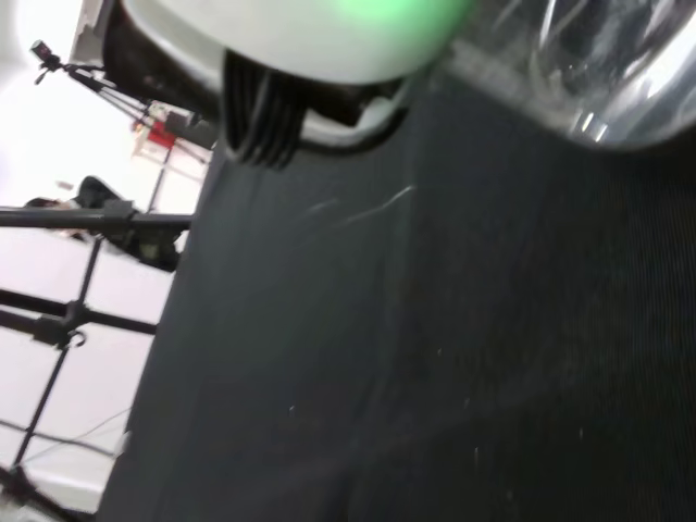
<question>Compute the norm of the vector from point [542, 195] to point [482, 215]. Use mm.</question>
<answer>About 24 millimetres.</answer>
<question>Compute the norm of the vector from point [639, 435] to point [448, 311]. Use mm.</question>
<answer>About 75 millimetres.</answer>
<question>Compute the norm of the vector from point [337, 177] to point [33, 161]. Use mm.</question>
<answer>About 5178 millimetres.</answer>
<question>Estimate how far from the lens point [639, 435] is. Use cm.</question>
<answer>About 11.3 centimetres.</answer>
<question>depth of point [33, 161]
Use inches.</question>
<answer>About 192.9 inches.</answer>
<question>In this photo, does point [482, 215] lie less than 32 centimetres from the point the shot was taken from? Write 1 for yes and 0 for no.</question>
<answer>1</answer>
